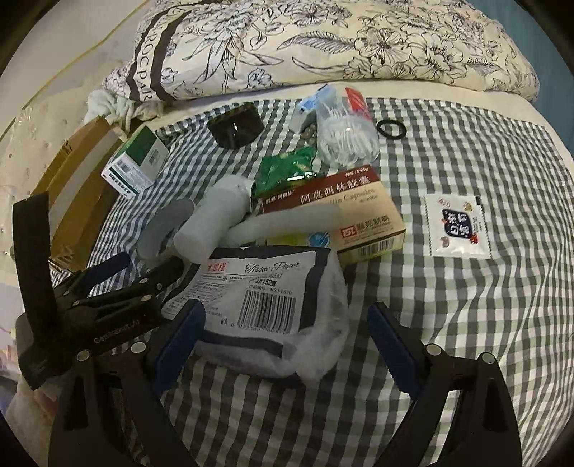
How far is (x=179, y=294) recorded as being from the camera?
139mm

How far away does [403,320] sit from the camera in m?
0.136

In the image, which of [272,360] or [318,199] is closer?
[272,360]

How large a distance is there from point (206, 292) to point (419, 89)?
44.1 cm

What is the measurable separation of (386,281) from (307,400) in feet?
0.350

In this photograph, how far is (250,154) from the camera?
277mm

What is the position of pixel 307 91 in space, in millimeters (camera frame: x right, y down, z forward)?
(37, -267, 330)

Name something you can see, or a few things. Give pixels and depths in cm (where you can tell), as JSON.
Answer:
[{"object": "green sachet", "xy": [287, 169], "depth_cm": 19.9}, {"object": "tape roll", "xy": [162, 230], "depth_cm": 23.2}, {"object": "white sachet", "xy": [458, 227], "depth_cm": 15.5}, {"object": "clear swab jar", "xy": [345, 140]}, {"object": "brown cardboard box", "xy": [72, 187]}, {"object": "tissue pack", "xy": [266, 299], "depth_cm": 11.3}]

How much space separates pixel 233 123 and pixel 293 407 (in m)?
0.325

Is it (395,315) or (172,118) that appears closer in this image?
(395,315)

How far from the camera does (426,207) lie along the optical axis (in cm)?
17.4

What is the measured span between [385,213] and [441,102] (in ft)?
0.843

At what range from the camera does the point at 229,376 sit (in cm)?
14.8

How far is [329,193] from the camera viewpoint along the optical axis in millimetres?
176

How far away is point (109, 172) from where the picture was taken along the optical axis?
260mm

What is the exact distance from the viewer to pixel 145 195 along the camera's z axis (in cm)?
30.2

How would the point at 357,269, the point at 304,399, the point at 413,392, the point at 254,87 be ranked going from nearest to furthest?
the point at 413,392 < the point at 304,399 < the point at 357,269 < the point at 254,87

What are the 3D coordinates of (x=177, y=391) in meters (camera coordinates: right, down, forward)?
(-0.098, 0.133, 0.146)
